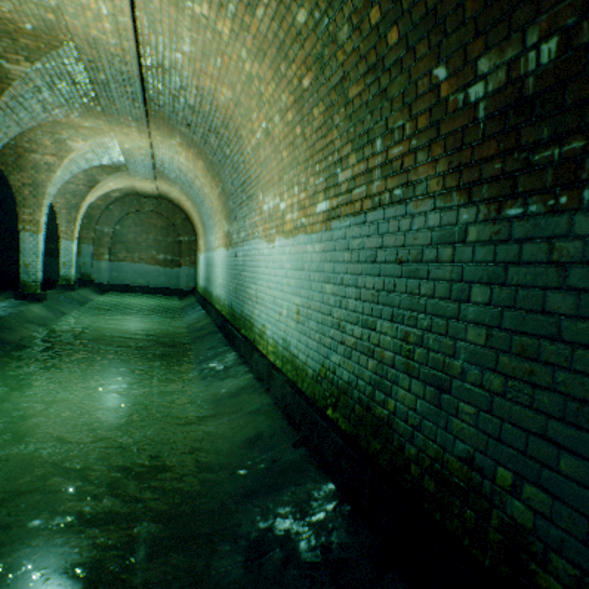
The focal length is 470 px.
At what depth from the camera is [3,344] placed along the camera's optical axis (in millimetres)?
8579

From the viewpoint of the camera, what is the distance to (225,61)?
6.02m

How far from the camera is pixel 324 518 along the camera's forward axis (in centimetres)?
285

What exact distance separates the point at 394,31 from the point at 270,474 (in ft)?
10.4

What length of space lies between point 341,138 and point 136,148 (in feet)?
34.8

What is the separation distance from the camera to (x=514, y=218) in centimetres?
189

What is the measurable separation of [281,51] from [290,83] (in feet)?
0.94

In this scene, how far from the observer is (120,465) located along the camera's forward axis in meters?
4.41

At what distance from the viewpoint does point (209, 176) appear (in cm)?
1192

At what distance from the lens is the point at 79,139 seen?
12.5m

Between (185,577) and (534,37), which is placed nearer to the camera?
(534,37)

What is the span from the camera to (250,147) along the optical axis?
7.20 metres

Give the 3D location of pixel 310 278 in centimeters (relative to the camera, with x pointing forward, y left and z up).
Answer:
(473, -17, 14)

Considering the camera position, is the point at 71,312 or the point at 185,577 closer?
the point at 185,577

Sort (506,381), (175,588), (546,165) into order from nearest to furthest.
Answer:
1. (546,165)
2. (506,381)
3. (175,588)

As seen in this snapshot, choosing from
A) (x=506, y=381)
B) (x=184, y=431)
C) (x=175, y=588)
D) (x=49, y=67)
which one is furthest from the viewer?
(x=49, y=67)

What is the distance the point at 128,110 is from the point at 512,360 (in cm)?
980

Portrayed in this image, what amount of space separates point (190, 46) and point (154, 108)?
3713 mm

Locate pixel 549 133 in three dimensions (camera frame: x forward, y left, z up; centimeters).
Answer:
(172, -95, 60)

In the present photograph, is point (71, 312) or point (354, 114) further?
point (71, 312)

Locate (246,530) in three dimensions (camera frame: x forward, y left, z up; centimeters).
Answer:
(303, 31, -154)

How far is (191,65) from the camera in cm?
695

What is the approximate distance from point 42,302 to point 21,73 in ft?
23.2
